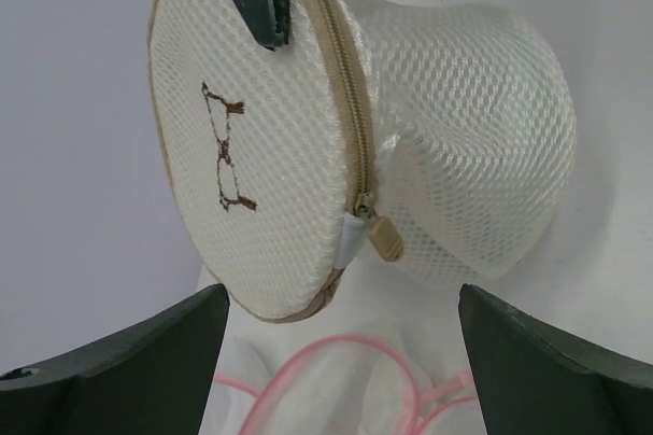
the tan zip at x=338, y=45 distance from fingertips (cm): 8
